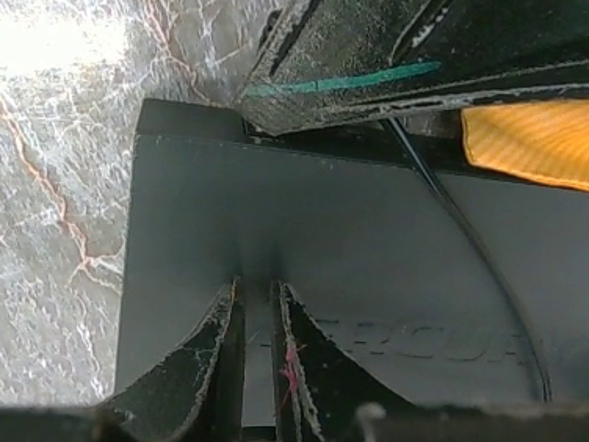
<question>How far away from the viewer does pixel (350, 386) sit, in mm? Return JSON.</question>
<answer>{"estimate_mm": 87}</answer>
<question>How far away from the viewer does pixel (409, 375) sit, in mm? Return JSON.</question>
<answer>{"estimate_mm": 173}</answer>
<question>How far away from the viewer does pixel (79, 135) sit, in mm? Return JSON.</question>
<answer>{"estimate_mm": 153}</answer>
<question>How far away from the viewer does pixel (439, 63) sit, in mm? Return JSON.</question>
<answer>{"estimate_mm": 115}</answer>
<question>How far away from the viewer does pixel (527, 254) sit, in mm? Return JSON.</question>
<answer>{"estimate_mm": 158}</answer>
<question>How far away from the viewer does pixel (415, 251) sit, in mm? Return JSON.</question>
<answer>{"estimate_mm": 153}</answer>
